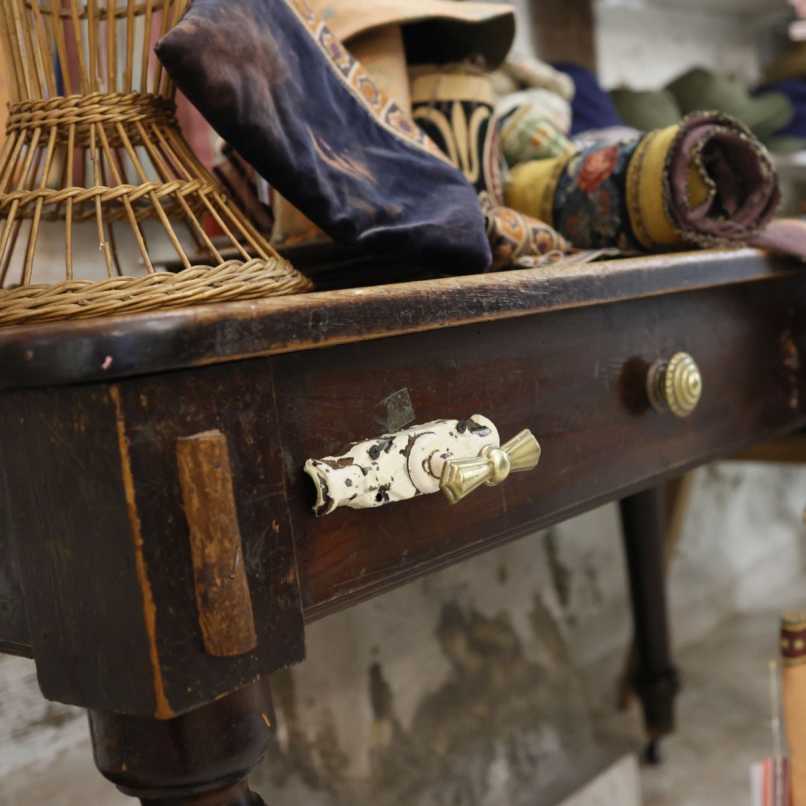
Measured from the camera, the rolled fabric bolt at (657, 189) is 106.6 centimeters away.
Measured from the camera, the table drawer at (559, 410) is 93.9 centimeters away.
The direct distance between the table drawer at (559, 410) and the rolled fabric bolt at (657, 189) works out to 22.1 centimeters.
